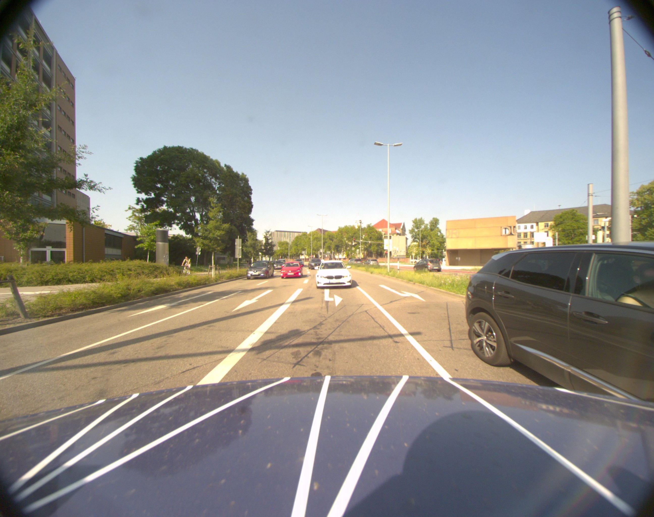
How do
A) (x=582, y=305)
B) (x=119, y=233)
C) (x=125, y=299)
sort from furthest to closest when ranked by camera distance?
1. (x=119, y=233)
2. (x=125, y=299)
3. (x=582, y=305)

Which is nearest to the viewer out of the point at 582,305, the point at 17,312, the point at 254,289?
the point at 582,305

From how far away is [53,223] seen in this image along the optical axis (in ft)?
21.0

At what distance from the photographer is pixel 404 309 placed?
287 inches

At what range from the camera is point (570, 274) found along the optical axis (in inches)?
86.1

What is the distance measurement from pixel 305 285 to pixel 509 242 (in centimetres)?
3448

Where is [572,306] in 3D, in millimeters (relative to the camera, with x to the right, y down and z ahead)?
(2530, 467, 2384)

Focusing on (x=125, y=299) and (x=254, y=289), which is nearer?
(x=125, y=299)

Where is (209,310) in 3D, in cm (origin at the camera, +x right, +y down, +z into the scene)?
(-413, 172, 797)

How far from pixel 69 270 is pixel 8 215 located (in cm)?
1309

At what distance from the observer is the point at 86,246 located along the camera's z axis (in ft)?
71.3

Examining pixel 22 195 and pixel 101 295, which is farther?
pixel 101 295

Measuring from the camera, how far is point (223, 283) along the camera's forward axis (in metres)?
16.7

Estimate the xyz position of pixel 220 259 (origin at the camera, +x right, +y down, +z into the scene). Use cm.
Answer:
(-2351, -44, 5027)

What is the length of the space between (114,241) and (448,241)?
4697 cm

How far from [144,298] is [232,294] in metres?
3.49

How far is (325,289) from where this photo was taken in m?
12.3

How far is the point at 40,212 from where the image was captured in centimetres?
634

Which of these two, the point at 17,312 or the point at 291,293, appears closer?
the point at 17,312

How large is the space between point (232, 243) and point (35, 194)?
3532 cm

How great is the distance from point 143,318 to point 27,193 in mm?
4332

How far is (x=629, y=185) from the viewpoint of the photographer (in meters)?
5.12

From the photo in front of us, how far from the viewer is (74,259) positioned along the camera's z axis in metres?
19.7
